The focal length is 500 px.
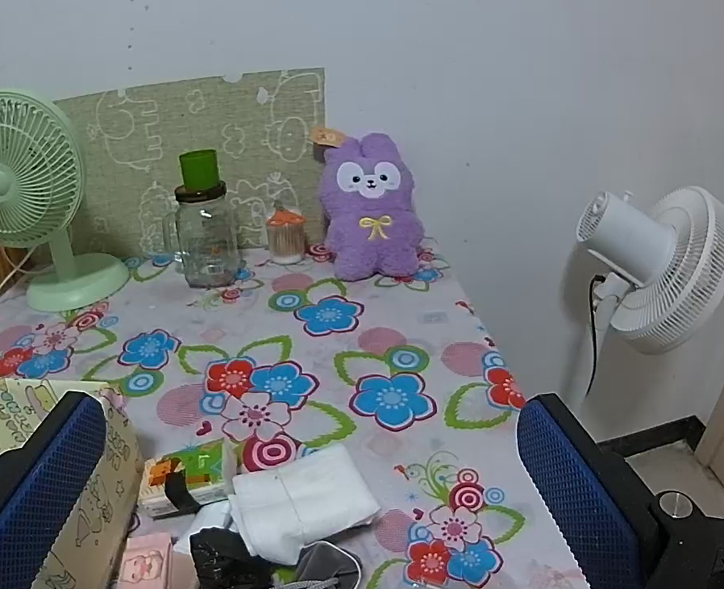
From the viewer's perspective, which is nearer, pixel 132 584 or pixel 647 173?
pixel 132 584

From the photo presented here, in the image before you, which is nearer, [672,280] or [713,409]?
[672,280]

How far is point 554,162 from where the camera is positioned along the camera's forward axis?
0.817 metres

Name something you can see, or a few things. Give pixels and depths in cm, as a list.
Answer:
- crumpled black bag [235, 582]: 26.7 cm
- floral tablecloth [396, 348]: 54.6 cm

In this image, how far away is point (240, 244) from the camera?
2.678 ft

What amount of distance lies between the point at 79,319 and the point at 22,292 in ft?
0.614

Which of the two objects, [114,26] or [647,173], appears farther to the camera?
[647,173]

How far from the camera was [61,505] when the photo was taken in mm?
82

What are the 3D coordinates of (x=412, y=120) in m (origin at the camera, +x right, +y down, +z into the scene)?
(0.084, -0.274, 0.756)

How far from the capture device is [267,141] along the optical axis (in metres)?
0.745

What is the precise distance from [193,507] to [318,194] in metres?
0.566

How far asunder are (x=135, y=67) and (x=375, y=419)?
62.6cm

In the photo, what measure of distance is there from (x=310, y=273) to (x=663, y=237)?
0.567 m

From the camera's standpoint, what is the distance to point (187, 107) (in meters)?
0.702

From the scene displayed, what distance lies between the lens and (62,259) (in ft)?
2.157

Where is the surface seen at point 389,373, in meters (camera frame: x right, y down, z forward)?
(0.029, 0.082, 0.508)

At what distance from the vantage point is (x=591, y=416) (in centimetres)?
113.4

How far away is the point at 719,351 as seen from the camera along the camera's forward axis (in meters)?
1.116
